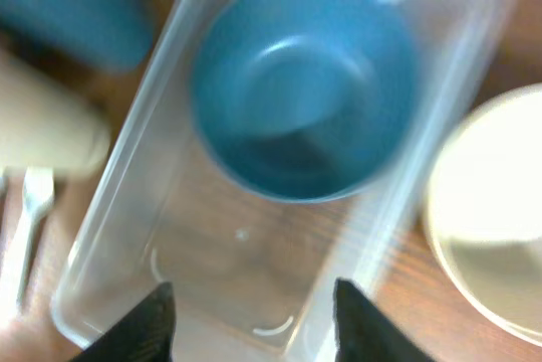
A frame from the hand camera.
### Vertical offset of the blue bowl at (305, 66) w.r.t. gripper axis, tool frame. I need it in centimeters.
up 4.1cm

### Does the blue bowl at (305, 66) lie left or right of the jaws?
right

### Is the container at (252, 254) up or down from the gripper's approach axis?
down

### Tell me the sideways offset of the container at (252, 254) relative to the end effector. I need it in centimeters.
right 0.5cm

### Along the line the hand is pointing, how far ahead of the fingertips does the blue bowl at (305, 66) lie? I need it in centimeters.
24.3cm

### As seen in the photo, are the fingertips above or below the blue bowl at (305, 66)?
below

